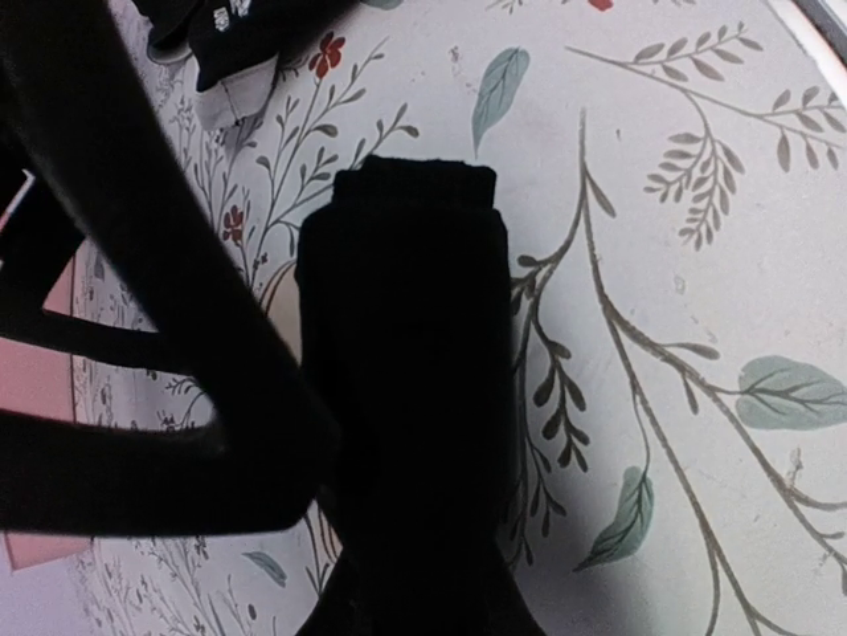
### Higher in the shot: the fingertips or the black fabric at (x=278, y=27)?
the black fabric at (x=278, y=27)

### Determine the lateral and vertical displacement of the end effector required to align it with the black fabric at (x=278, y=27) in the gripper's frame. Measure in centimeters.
left: 5.0, then up: 12.0

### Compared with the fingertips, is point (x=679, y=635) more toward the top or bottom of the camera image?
bottom

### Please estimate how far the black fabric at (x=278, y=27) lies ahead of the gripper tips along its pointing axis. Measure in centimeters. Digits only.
10.0

